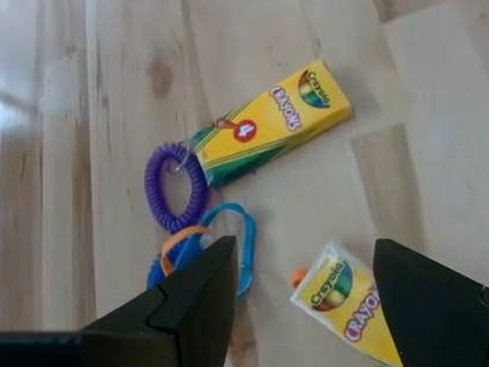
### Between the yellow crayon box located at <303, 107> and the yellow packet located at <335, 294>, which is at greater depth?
The yellow crayon box

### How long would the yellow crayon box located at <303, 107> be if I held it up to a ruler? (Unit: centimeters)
Roughly 9.6 centimeters

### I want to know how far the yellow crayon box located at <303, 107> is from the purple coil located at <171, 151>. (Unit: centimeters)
Roughly 9.1 centimeters

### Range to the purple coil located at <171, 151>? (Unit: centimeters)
Roughly 25.0 centimeters

